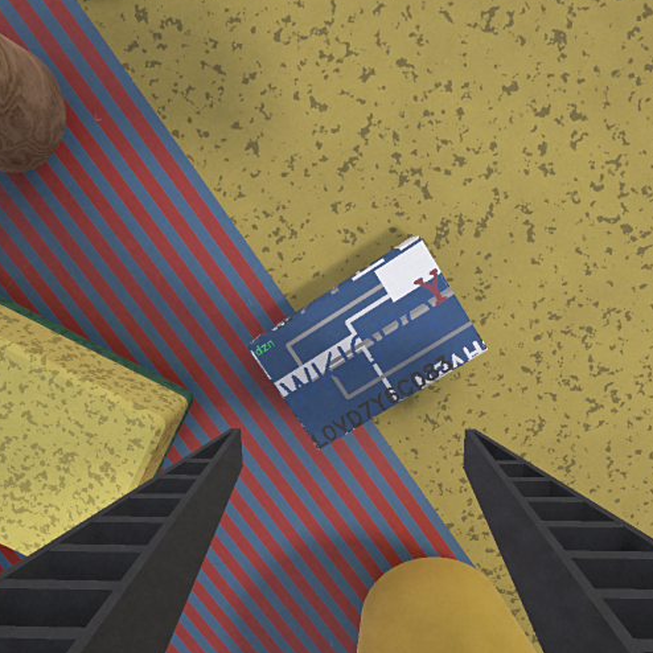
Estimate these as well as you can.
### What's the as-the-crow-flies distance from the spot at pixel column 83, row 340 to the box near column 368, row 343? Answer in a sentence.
The actual distance between the spot at pixel column 83, row 340 and the box near column 368, row 343 is close to 113 millimetres.

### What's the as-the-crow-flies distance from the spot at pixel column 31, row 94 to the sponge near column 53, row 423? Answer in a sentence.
The actual distance between the spot at pixel column 31, row 94 and the sponge near column 53, row 423 is close to 110 millimetres.

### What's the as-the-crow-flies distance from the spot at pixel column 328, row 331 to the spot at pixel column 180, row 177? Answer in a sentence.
The actual distance between the spot at pixel column 328, row 331 and the spot at pixel column 180, row 177 is close to 81 millimetres.

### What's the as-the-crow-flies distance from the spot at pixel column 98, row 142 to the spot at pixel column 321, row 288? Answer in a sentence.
The actual distance between the spot at pixel column 98, row 142 and the spot at pixel column 321, row 288 is close to 99 millimetres.

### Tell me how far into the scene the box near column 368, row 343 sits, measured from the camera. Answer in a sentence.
The depth of the box near column 368, row 343 is 151 millimetres.

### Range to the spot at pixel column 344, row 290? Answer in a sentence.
The spot at pixel column 344, row 290 appears at a camera distance of 149 millimetres.

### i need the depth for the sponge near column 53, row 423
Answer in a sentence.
In this image, the depth of the sponge near column 53, row 423 is roughly 151 millimetres.

